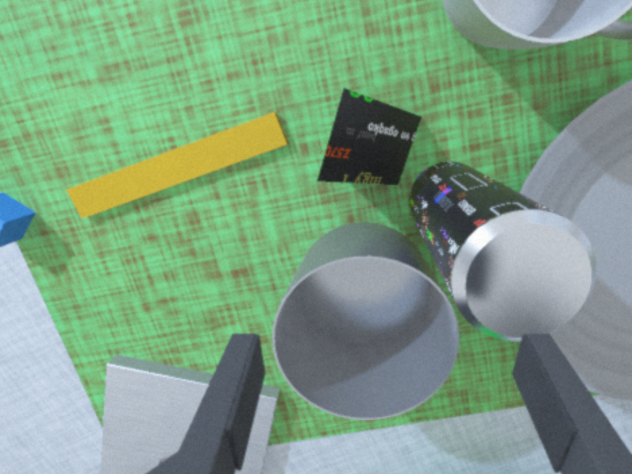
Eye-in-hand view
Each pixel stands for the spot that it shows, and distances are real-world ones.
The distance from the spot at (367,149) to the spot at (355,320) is 5.5 in.
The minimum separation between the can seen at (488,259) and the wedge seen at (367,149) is 0.4 in.
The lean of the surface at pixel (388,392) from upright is 2°.
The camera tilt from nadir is 20°.
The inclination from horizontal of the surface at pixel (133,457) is 0°.
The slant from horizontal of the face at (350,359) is 86°.
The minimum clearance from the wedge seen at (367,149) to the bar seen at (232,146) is 1.1 in.
